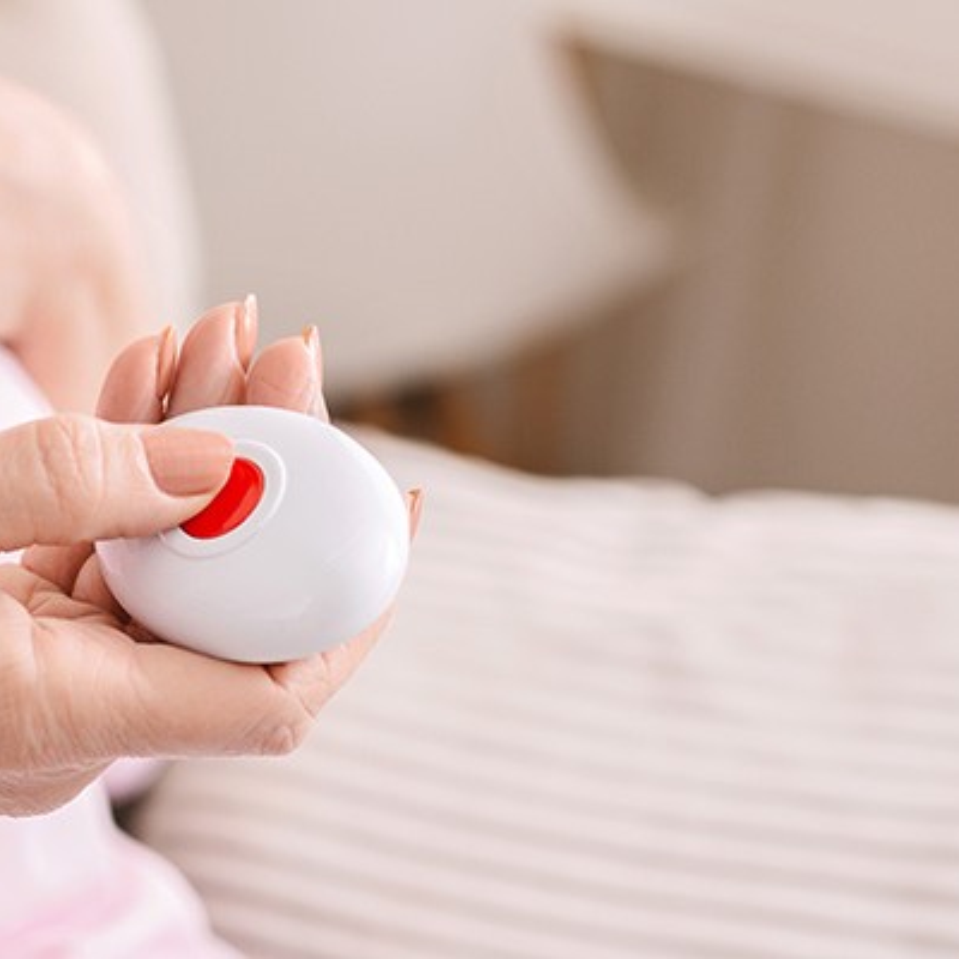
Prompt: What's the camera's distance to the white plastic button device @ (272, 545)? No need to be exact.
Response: The depth is 0.7 m.

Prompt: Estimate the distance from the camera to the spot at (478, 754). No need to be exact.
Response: It's roughly 1.2 m from the lens.

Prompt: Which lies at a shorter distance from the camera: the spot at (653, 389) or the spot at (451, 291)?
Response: The spot at (451, 291) is in front.

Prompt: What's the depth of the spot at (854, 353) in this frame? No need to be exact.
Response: Close to 2.2 m.

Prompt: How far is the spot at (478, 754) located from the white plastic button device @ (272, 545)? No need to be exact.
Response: My estimate is 0.5 m.

